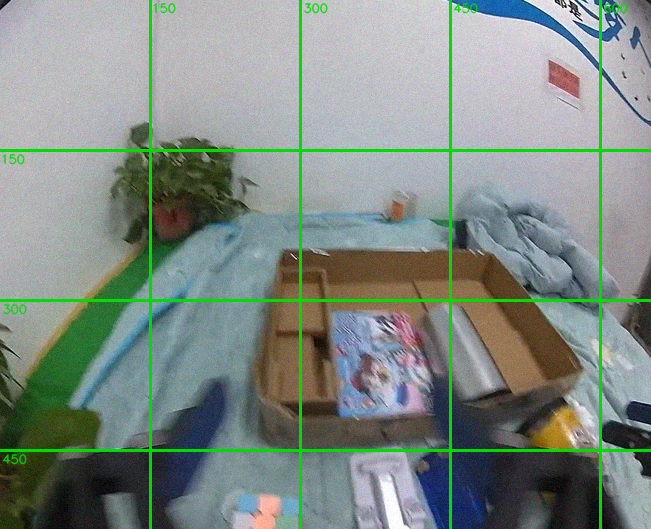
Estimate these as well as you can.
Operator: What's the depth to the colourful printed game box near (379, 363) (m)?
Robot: 0.369 m
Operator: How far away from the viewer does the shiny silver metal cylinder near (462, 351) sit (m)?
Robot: 0.331 m
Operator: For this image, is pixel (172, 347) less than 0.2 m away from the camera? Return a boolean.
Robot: False
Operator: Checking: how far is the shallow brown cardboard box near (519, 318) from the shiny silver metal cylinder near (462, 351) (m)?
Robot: 0.232 m
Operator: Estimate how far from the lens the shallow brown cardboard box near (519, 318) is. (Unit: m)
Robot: 0.459 m
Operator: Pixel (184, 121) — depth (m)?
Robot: 0.887 m
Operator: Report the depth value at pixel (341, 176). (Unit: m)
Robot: 1.022 m
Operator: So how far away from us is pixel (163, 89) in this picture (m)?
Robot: 0.815 m
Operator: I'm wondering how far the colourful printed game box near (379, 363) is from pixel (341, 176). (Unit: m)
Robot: 0.793 m
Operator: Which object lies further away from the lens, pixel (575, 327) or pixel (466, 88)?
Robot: Pixel (466, 88)
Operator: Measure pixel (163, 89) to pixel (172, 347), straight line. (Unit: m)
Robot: 0.955 m
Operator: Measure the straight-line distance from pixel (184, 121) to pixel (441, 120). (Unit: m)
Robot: 0.932 m
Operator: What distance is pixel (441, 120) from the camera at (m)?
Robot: 0.928 m
